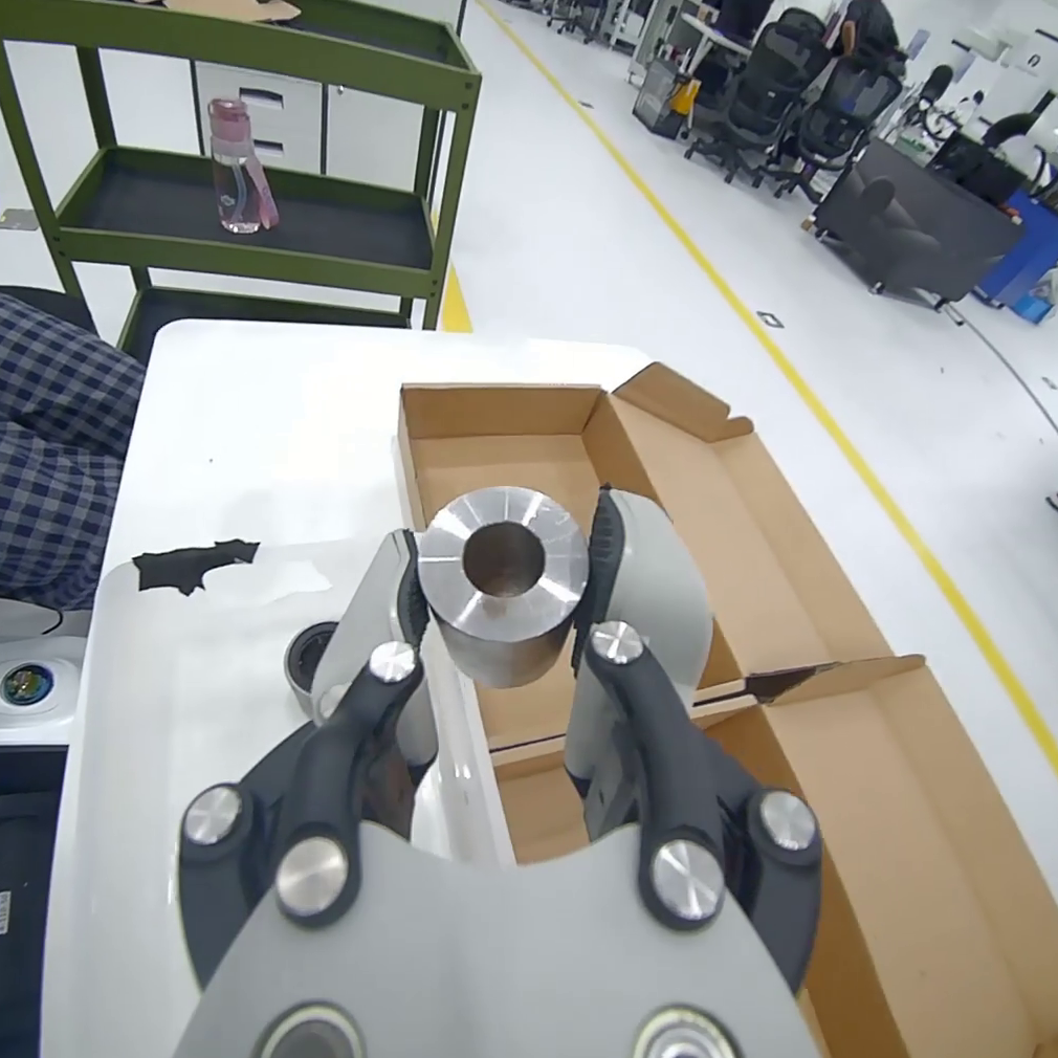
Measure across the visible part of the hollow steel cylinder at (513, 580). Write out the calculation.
Physical span ≈ 3.7 cm
Edge pixels: (435, 615), (587, 549)
Span in pixels = √((587 − 435)² + (615 − 549)²) = 166 px
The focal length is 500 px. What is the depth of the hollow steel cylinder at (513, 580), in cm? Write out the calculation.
Depth = focal length × physical span ÷ span in pixels = 500 × 3.7 ÷ 166 = 11.1 cm
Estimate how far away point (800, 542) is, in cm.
56.2
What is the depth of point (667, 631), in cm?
10.1
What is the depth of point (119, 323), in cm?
121.3
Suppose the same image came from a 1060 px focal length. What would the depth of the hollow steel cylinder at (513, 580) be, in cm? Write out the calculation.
Depth = focal length × physical span ÷ span in pixels = 1060 × 3.7 ÷ 166 = 23.6 cm
